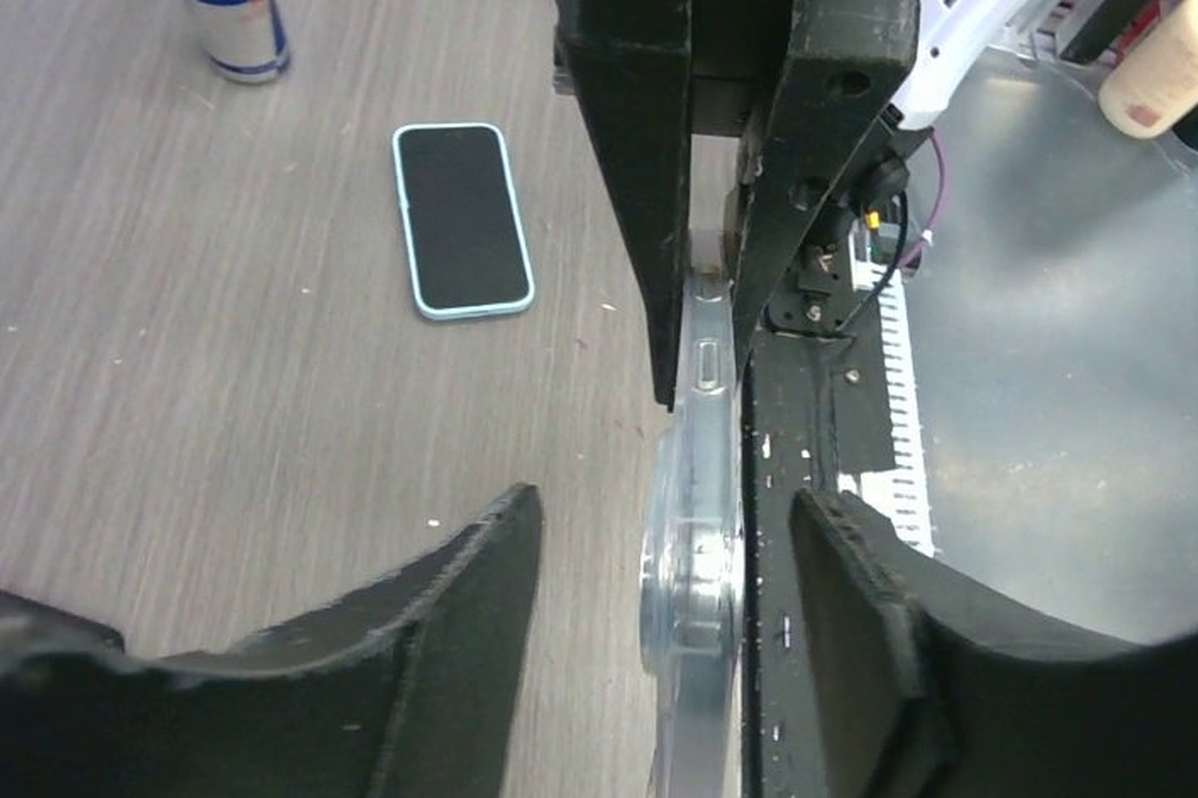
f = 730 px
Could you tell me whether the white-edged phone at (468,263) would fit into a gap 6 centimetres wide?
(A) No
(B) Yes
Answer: (A) No
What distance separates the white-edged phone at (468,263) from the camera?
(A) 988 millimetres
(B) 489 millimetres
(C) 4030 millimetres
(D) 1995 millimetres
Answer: (B) 489 millimetres
